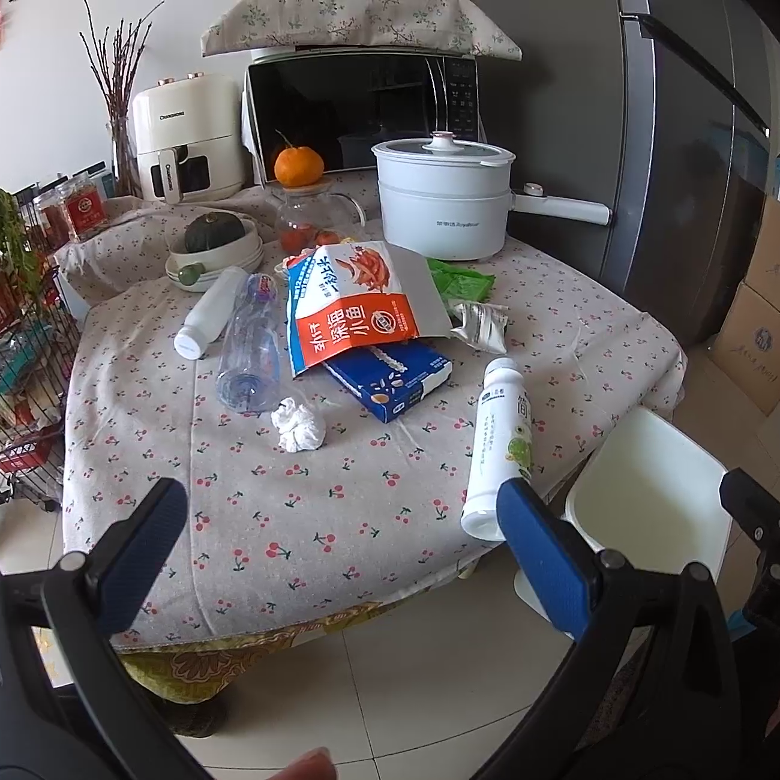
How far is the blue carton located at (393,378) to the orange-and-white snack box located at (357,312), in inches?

Looks like 2.9in.

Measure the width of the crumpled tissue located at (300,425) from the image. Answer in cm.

Best guess: 4.9cm.

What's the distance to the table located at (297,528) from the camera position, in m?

Somewhere near 0.251m.

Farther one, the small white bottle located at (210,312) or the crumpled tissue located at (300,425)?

The farther one is the small white bottle.

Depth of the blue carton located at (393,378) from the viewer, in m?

About 0.333m from the camera.

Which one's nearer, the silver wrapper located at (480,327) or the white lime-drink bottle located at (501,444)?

The white lime-drink bottle sits closer.

